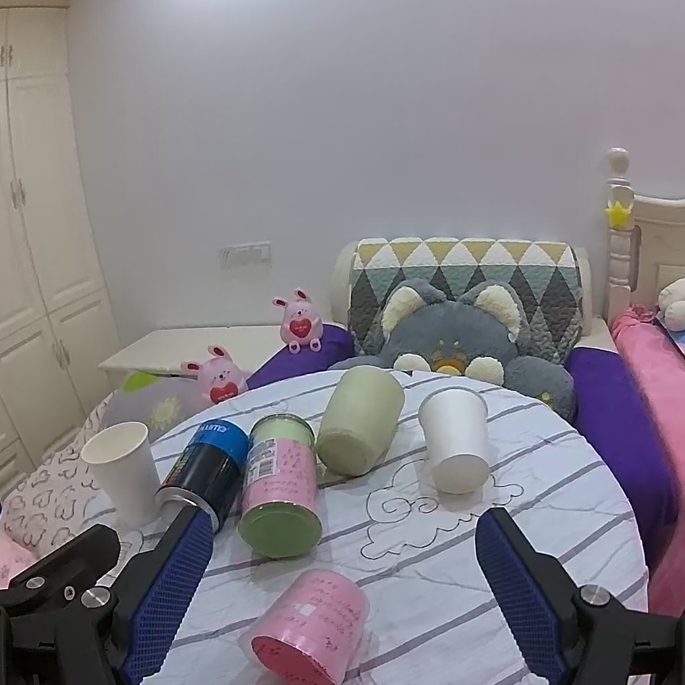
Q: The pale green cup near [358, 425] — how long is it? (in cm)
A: 12.3 centimetres
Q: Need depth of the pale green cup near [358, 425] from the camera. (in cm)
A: 39.9 centimetres
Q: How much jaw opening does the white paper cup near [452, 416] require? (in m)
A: 0.058 metres
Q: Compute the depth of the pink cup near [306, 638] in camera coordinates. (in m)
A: 0.206 metres
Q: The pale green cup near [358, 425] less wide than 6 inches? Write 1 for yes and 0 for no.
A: 1
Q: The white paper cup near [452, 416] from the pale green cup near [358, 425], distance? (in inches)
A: 3.5 inches
